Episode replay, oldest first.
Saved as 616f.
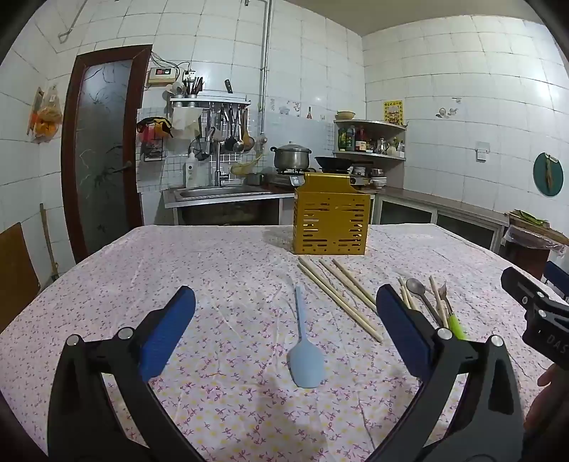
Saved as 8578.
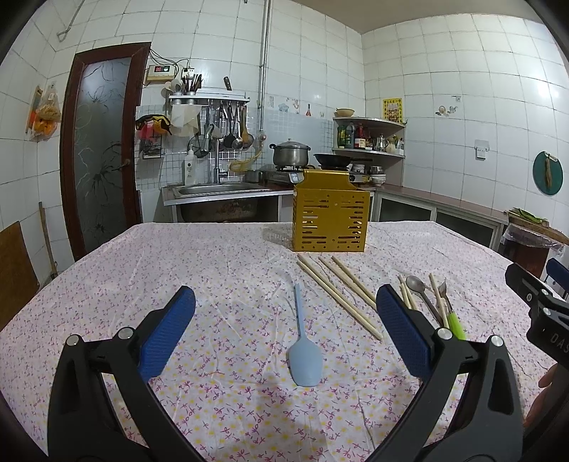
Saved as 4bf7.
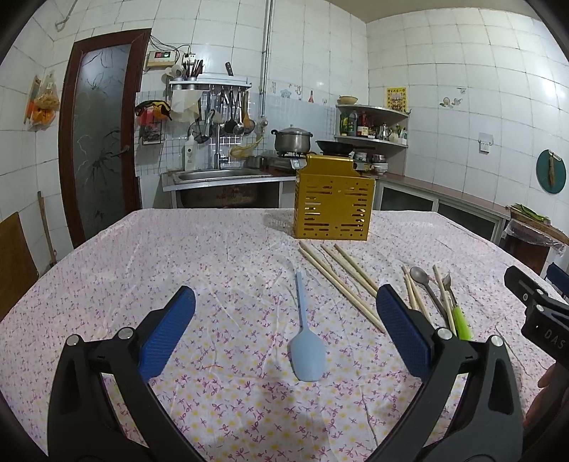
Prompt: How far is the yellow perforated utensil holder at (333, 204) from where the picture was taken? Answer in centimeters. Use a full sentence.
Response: The camera depth at the yellow perforated utensil holder at (333, 204) is 41.1 centimeters.

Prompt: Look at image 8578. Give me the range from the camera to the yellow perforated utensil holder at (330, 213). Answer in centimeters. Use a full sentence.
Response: The yellow perforated utensil holder at (330, 213) has a depth from the camera of 42.3 centimeters.

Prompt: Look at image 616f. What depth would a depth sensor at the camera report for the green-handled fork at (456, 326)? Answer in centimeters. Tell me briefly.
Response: The depth of the green-handled fork at (456, 326) is 19.0 centimeters.

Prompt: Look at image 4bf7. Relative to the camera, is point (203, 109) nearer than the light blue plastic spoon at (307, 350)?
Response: No

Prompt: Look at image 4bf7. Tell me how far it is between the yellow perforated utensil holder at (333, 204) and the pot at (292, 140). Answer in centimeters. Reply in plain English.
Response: Straight-line distance, the yellow perforated utensil holder at (333, 204) to the pot at (292, 140): 106.6 centimeters.

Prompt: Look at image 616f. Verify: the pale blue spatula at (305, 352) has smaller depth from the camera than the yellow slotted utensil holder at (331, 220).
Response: Yes

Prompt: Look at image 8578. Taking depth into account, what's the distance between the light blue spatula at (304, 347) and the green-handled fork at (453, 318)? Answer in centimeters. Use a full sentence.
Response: The distance separating the light blue spatula at (304, 347) and the green-handled fork at (453, 318) is roughly 20.0 centimeters.

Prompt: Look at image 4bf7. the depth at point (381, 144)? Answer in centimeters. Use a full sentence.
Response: Seen from the camera, point (381, 144) lies at a depth of 208.4 centimeters.

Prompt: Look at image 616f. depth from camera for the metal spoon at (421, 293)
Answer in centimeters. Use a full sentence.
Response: The z-distance from the camera to the metal spoon at (421, 293) is 28.6 centimeters.

